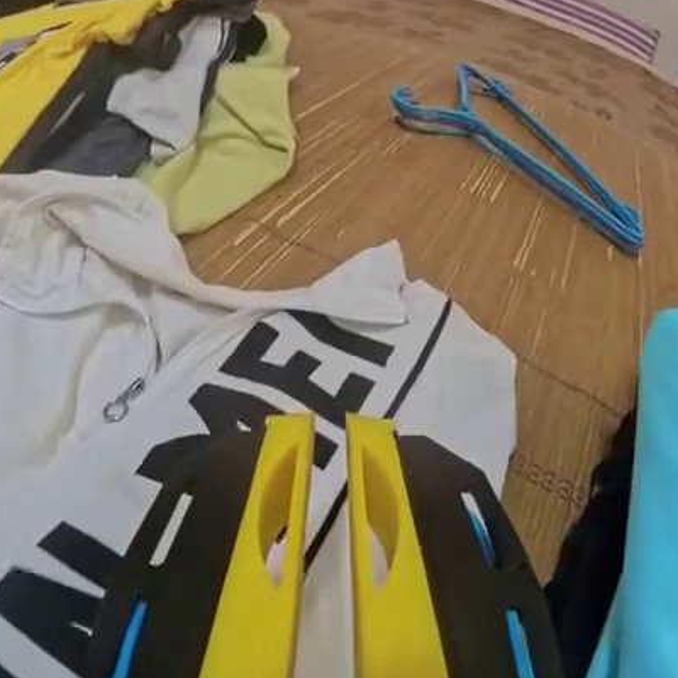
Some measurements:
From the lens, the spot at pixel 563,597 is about 0.23 meters away.
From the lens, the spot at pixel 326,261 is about 0.41 meters away.
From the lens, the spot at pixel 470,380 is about 0.32 meters away.
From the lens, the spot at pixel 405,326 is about 0.34 meters away.
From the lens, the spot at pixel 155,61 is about 0.49 meters away.
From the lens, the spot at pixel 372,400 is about 0.30 meters away.
